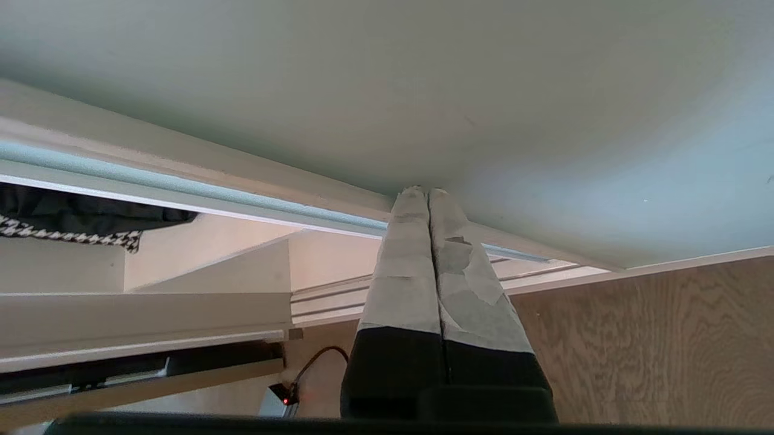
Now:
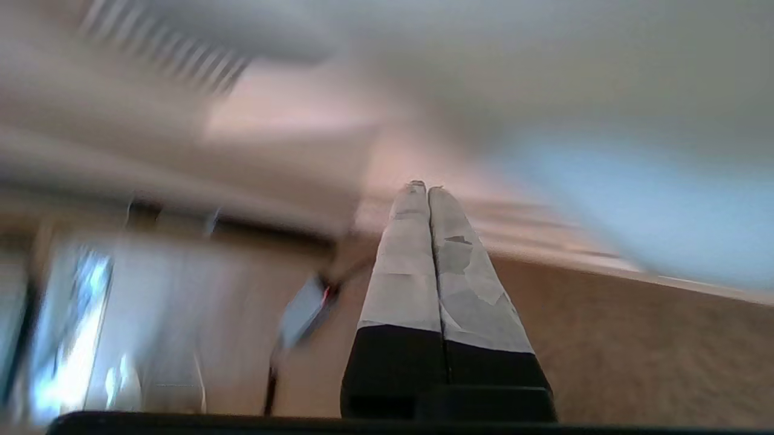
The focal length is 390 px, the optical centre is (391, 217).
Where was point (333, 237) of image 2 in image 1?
[280, 342]
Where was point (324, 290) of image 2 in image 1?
[284, 398]
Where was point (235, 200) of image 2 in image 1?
[168, 338]
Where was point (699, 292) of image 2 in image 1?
[570, 290]
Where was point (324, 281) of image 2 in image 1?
[282, 386]
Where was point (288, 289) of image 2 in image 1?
[251, 408]
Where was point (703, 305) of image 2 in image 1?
[577, 299]
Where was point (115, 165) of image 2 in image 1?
[40, 344]
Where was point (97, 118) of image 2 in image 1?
[16, 307]
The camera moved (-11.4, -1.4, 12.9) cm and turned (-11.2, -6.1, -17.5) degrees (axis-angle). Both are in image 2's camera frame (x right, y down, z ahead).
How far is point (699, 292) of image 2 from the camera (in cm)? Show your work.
Match in image 1: (570, 290)
Lens distortion: small
With the camera's turn undone = (570, 290) rotated by (11.2, 6.1, 17.5) degrees = (596, 273)
Disparity in x = 596 - 699 = -103 px
Pixels from centre = 596 - 391 = 205 px
Depth = (focal length · move right - pixels from centre · move ahead) / disparity = (390 · (-11.4) - 205 · 12.9) / (-103) = (-4446 - 2644.5) / (-103) = -7090.5 / (-103) = 68.8 cm
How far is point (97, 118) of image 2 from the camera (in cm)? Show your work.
Match in image 1: (16, 307)
Lens distortion: small
With the camera's turn undone = (16, 307) rotated by (11.2, 6.1, 17.5) degrees = (90, 126)
Disparity in y = 126 - 118 = 8 px, too small to triangulate
Depth by eye ≈ 63.0 cm
